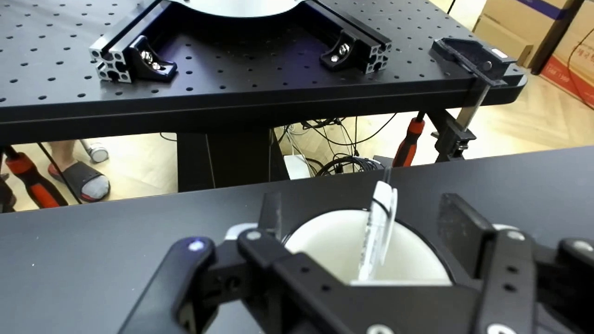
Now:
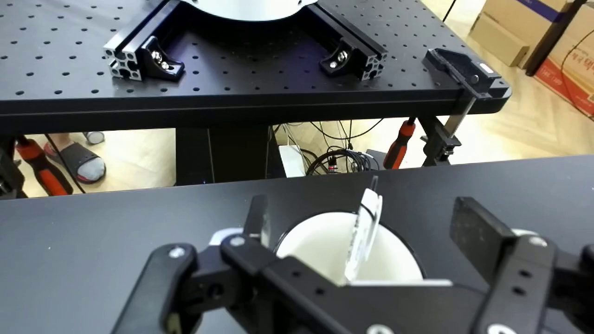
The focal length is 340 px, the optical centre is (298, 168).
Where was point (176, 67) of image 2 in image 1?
[168, 67]
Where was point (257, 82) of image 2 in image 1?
[255, 79]
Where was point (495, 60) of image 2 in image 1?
hidden
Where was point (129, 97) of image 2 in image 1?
[118, 99]
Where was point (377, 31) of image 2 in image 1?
[379, 25]
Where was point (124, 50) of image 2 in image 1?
[111, 50]
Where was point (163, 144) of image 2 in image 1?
[166, 159]
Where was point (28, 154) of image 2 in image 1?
[18, 168]
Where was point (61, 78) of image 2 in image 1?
[46, 84]
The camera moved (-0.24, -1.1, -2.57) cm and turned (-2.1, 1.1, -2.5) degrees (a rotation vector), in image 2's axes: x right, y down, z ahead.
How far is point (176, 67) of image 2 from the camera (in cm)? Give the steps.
In image 1: (168, 67)
Lens distortion: small
With the camera's turn undone = (168, 67) rotated by (2.1, -1.1, 2.5) degrees = (164, 47)
Disparity in y = 47 - 67 = -20 px
Pixels from centre = 47 - 168 = -121 px
Depth = (focal length × move down - pixels from centre × move ahead) / disparity = (340 × (-1.1) - (-121) × (-2.57)) / (-20) = (-374 - 310.97) / (-20) = -684.97 / (-20) = 34.2 cm
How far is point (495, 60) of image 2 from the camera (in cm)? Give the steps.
In image 1: hidden, so can't triangulate
Depth by eye ≈ 226.1 cm
